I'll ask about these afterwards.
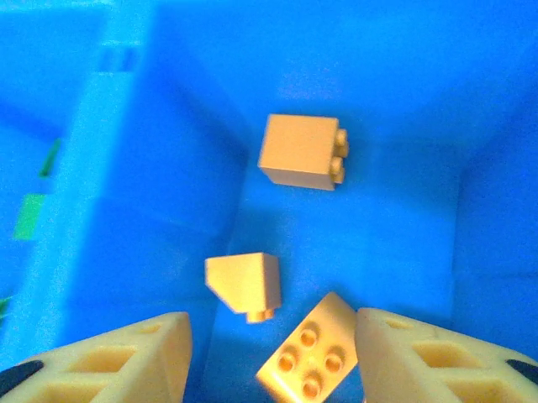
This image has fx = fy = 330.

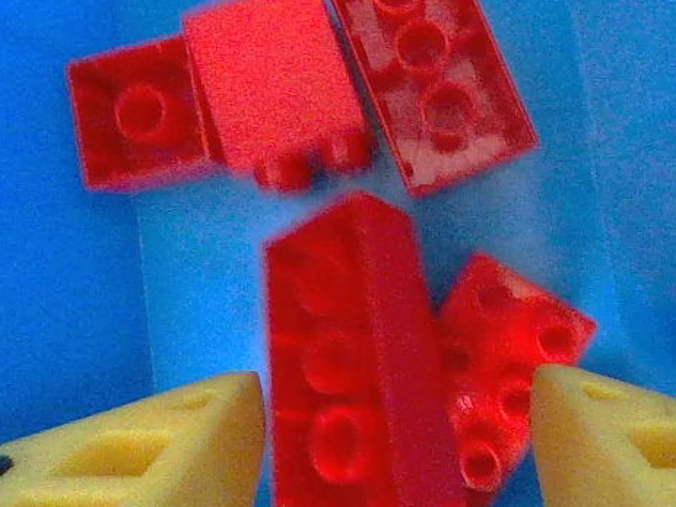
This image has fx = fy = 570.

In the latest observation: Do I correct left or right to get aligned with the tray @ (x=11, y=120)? left
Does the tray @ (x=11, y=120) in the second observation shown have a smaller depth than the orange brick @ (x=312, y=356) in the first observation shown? Yes.
